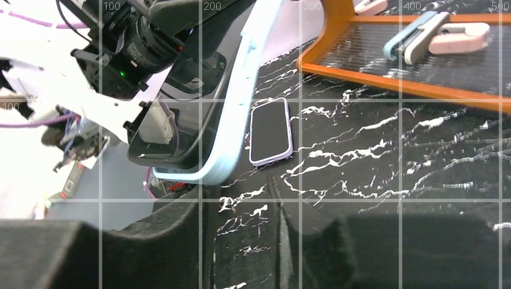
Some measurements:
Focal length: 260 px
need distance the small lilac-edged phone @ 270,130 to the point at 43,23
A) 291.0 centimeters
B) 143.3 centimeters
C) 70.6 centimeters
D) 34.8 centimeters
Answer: D
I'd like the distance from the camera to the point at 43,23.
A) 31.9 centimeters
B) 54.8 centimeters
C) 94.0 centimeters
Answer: A
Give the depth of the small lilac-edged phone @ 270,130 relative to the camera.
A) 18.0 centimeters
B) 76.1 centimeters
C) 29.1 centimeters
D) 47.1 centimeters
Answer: D
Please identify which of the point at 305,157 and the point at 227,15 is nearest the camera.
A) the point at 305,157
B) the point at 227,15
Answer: B
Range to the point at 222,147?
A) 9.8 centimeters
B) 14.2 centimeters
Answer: A
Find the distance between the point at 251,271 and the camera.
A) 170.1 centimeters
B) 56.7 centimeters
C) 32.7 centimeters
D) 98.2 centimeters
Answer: C
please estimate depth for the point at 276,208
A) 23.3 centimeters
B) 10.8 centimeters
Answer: B
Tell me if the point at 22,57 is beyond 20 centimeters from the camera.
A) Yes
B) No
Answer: A
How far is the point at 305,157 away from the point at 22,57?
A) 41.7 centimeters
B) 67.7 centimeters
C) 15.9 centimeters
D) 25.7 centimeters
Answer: A
